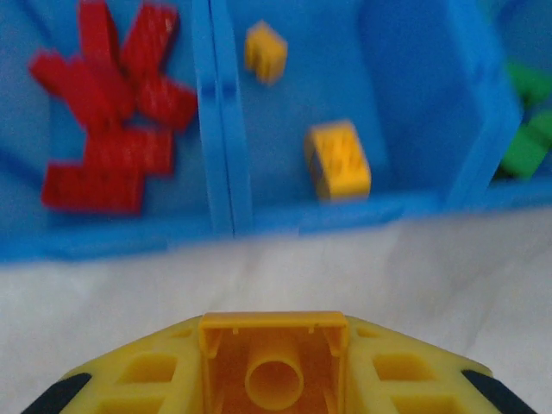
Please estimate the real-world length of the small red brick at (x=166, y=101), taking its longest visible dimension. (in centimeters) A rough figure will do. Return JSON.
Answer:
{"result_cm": 5}
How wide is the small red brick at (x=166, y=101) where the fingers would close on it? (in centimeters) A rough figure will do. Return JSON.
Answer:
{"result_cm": 3}
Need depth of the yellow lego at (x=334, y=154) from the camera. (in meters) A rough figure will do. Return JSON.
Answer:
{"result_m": 0.25}
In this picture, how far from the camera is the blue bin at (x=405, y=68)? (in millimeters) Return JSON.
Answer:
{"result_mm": 254}
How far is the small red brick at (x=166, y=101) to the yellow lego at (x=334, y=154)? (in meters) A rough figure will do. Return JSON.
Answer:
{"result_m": 0.14}
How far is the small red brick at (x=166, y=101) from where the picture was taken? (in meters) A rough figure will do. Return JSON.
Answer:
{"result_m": 0.26}
